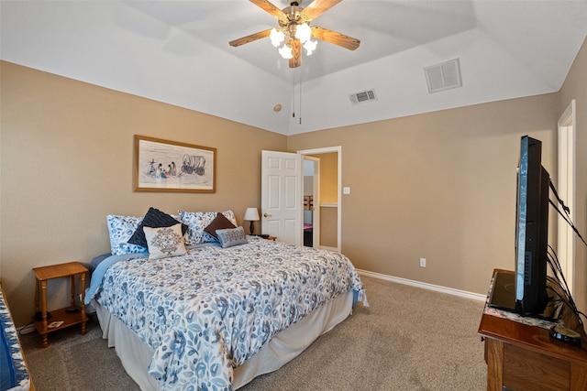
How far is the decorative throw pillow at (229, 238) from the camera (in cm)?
320.7
